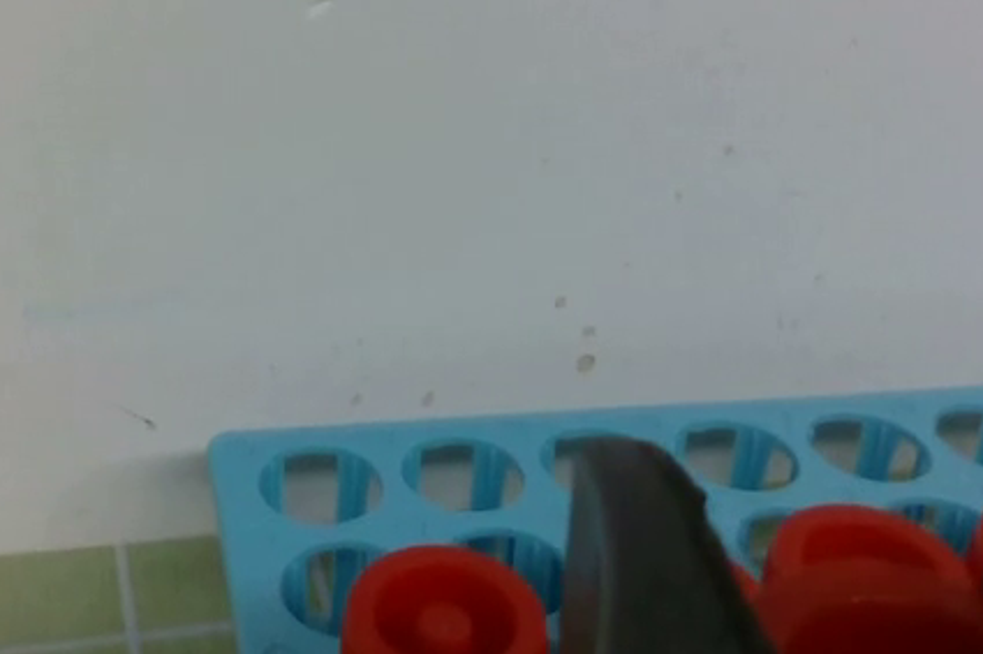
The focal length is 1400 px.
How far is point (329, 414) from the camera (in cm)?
36.1
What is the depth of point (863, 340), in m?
0.383
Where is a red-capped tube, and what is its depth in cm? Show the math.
Location: (442, 627)
Edges: (343, 638), (547, 638)
Size in pixels = 547 - 343 = 204 px
Real size ≈ 2.8 cm
Distance = focal length * real size / size in pixels = 1400 * 2.8 / 204 = 19.2 cm
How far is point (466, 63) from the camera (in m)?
0.320
